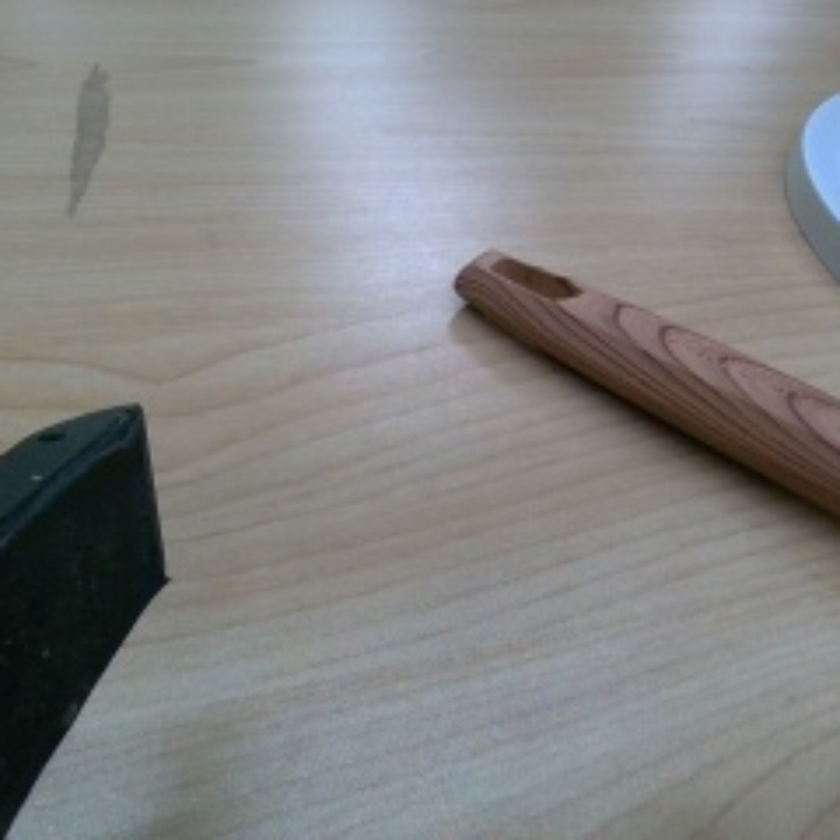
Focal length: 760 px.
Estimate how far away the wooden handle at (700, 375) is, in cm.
15.7
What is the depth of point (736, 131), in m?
0.28
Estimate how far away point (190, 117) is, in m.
0.24
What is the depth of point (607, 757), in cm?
11.6
